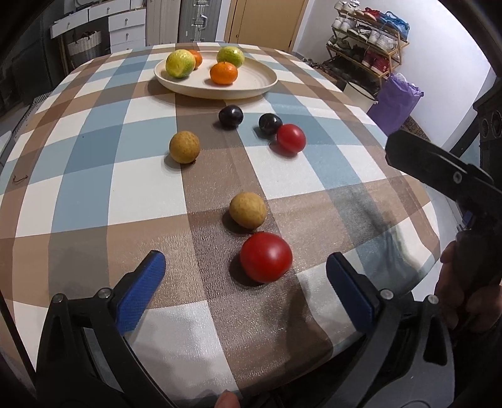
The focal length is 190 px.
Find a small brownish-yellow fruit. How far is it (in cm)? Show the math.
Position in the image: (248, 210)
Endpoints: (235, 196), (262, 223)
Span in pixels = √((262 - 235)² + (223 - 196)²) = 38 px
Real span ≈ 2.6 cm
Depth = focal length × real span / span in pixels = 190 × 2.6 / 38 = 13.0 cm
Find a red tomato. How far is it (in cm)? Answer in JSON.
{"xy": [265, 254], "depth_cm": 10.6}
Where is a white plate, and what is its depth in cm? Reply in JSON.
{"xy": [257, 78], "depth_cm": 29.5}
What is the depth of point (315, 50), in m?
1.74
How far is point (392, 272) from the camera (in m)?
0.14
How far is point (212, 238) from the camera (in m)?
0.13
